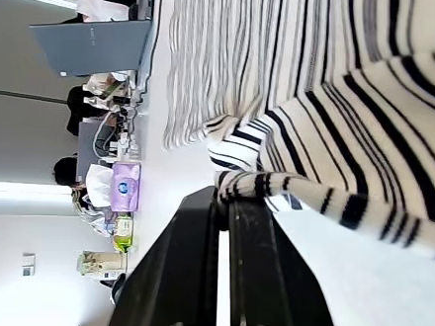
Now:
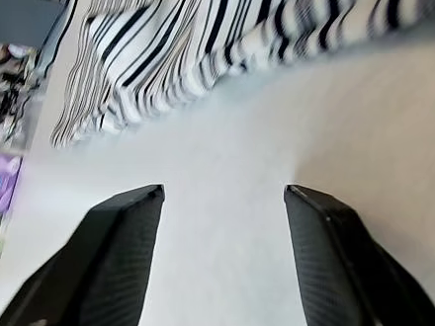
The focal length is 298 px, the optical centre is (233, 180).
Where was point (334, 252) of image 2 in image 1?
on the gripper
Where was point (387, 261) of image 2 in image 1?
on the gripper
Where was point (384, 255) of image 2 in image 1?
on the gripper
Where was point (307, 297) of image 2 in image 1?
on the gripper
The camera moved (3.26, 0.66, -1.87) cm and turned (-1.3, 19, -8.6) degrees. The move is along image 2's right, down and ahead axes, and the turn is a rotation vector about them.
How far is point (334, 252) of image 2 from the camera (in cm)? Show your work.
Match in image 1: it moves with the camera, so can't triangulate
Depth by eye ≈ 6.2 cm
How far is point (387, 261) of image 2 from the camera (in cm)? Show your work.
Match in image 1: it moves with the camera, so can't triangulate
Depth by eye ≈ 5.9 cm
